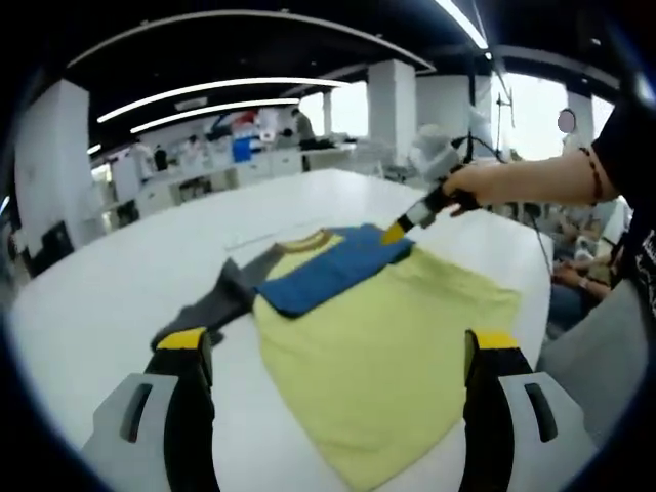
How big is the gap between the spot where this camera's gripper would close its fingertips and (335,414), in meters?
0.119

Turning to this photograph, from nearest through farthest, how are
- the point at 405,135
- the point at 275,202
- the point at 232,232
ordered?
the point at 232,232, the point at 275,202, the point at 405,135

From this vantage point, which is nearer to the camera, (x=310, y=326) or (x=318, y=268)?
(x=310, y=326)

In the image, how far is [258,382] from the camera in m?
0.188

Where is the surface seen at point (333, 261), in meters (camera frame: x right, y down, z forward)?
(-0.004, 0.037, 0.385)

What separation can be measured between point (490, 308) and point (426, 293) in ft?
0.355

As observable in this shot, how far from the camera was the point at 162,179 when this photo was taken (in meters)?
1.821

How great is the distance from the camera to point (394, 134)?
12.832ft

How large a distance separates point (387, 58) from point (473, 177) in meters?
4.812

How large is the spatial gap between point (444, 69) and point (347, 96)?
2.630 m

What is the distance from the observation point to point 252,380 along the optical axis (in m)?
0.190

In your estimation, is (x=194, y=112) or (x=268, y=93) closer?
(x=194, y=112)

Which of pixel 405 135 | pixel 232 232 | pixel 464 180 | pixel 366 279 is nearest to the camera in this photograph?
pixel 464 180

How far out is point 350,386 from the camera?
0.186 m

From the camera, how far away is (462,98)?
3.295m

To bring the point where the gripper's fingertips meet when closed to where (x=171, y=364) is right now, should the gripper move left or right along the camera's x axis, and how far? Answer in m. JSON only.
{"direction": "left", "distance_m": 0.066}

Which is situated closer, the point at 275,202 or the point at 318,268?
the point at 318,268

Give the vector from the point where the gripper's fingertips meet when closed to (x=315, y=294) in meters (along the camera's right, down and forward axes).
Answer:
(-0.028, 0.028, 0.186)

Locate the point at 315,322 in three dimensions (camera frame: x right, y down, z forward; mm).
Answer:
(-27, 105, 266)

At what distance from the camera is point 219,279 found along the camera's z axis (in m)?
0.315

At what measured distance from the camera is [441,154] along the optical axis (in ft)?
0.872

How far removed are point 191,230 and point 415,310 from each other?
630mm

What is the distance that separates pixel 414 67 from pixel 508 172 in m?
5.184

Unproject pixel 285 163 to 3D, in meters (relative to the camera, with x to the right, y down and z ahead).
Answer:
(-0.581, -0.886, 2.348)

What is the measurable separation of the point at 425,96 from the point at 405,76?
847 millimetres

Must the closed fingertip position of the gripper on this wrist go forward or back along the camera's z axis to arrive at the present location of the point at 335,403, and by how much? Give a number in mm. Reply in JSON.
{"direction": "forward", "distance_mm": 45}

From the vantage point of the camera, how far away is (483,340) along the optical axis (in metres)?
0.079
